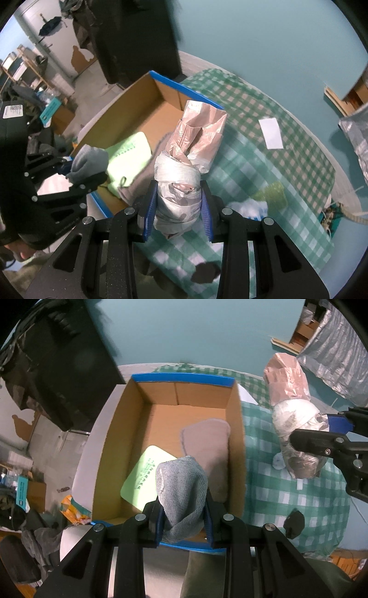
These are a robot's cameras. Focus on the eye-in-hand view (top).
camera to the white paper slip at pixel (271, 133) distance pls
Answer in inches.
25.3 in.
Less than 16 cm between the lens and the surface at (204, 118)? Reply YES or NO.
YES.
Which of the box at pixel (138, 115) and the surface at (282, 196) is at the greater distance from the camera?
The box at pixel (138, 115).
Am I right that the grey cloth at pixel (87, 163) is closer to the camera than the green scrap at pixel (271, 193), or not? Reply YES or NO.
YES.
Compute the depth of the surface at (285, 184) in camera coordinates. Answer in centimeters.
27.9 cm.
